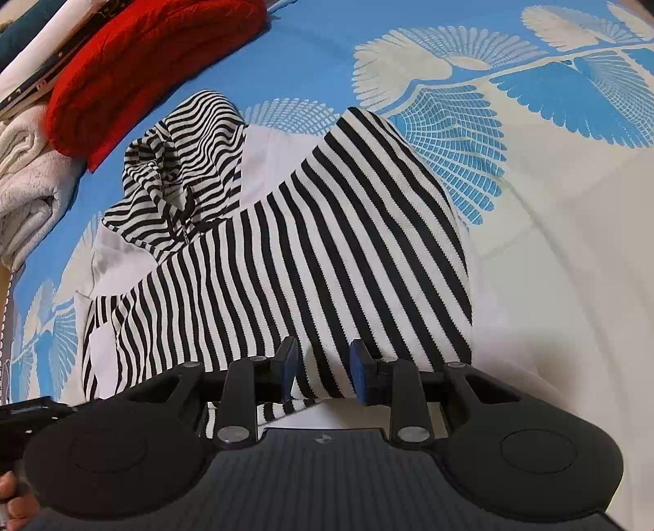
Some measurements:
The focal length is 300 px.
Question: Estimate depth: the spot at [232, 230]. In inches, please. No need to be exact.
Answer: 10 inches

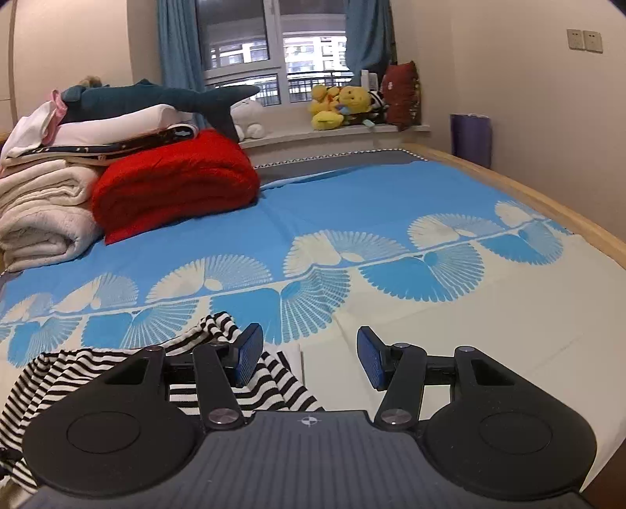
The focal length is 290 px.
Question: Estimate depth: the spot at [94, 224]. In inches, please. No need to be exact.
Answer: 31 inches

